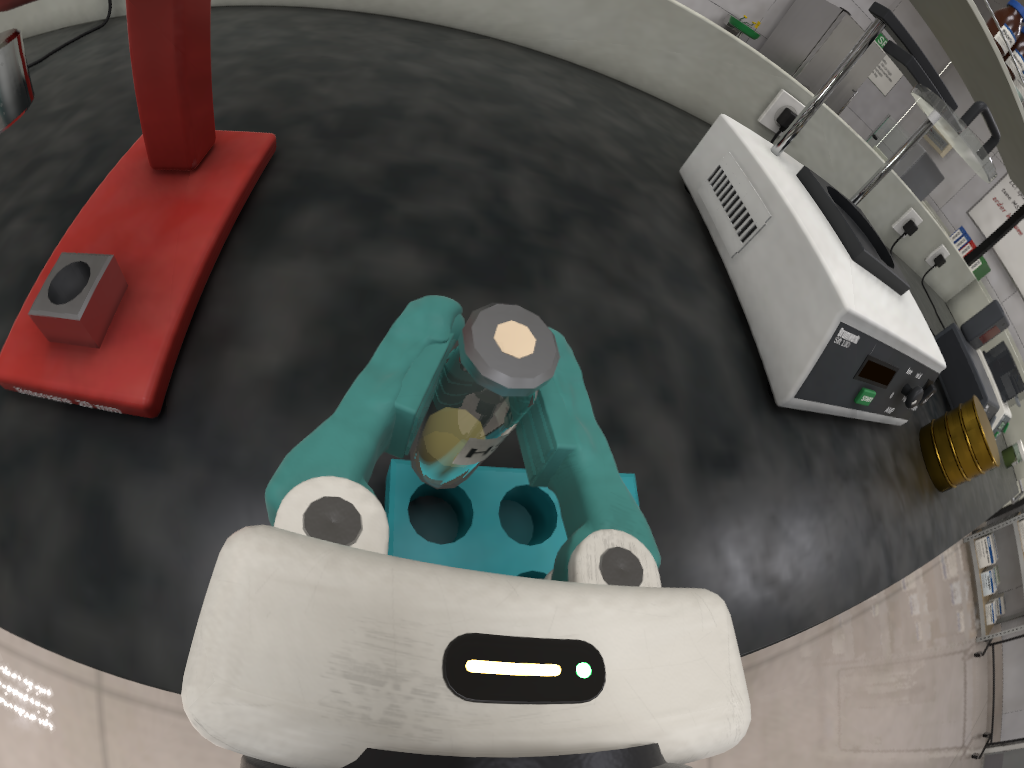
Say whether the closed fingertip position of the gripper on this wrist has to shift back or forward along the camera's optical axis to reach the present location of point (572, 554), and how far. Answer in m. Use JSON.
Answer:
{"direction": "back", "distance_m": 0.047}

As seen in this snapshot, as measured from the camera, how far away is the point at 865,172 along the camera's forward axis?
673 millimetres

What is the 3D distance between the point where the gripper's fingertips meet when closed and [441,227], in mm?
184

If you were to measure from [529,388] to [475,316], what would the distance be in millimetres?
18

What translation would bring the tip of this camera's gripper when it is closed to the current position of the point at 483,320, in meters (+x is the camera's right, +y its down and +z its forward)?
(0.002, -0.002, -0.035)

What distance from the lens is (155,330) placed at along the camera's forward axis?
0.161m

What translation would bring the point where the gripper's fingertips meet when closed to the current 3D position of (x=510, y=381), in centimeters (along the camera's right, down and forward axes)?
(0.8, 1.1, -3.9)

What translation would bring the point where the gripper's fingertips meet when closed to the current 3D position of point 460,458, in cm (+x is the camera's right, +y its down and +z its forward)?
(-0.6, 3.1, -0.7)

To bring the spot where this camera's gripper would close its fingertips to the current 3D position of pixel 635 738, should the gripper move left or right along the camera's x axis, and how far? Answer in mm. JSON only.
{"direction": "right", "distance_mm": 22}

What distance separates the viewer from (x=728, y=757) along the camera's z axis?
0.890 meters

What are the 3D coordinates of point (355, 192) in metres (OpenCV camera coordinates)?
(-0.107, -0.131, 0.268)

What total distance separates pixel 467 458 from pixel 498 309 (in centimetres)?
4.4

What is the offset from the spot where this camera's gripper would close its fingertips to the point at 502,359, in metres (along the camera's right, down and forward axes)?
(0.006, 0.006, -0.038)

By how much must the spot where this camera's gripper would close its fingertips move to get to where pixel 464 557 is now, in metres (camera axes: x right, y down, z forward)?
(-0.010, 0.076, 0.034)

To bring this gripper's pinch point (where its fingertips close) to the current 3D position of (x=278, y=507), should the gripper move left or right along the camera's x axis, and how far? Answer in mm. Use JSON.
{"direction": "left", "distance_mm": 30}

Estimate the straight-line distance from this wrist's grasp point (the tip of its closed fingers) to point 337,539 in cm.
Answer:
7.4

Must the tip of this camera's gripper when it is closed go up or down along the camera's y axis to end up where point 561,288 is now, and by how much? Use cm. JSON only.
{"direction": "up", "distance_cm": 5.2}

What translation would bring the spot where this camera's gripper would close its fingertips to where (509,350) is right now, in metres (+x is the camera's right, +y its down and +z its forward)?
(0.007, 0.005, -0.036)

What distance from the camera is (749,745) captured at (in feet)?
3.028

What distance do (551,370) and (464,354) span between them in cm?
1.8
